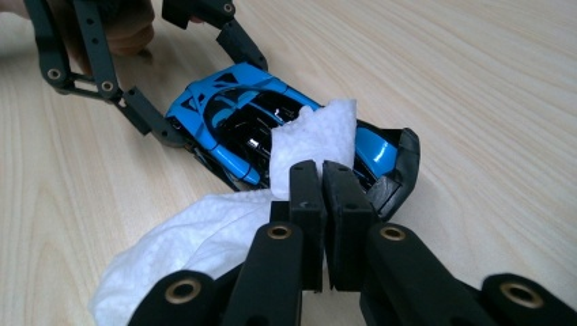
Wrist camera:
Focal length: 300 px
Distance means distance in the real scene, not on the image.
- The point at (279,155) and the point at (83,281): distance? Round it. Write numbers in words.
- eleven centimetres
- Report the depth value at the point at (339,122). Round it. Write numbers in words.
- twelve centimetres
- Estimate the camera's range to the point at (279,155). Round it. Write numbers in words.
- twelve centimetres
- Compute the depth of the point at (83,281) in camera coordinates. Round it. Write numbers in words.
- fourteen centimetres
